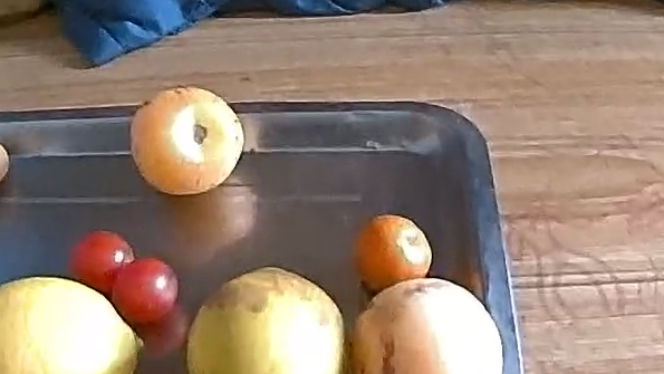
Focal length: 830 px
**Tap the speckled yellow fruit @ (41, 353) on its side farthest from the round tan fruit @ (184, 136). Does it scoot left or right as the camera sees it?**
right

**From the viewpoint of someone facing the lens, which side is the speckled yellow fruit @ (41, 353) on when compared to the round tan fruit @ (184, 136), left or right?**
right

